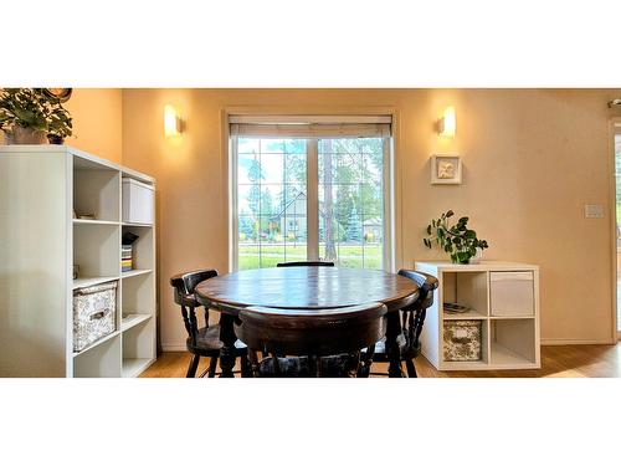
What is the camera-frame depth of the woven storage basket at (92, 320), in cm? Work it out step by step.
Edges: (86, 286), (85, 348)
Actual size across the view ≈ 34.5 cm
Size in pixels = √((86 - 85)² + (348 - 286)²) = 62 px
Focal length ≈ 310 px
Distance = focal length · actual size / size in pixels = 310 · 34.5 / 62 = 172.5 cm
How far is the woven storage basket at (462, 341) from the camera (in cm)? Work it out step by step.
Edges: (462, 320), (462, 361)
Actual size across the view ≈ 31.0 cm
Size in pixels = 361 - 320 = 41 px
Distance = focal length · actual size / size in pixels = 310 · 31.0 / 41 = 234.4 cm
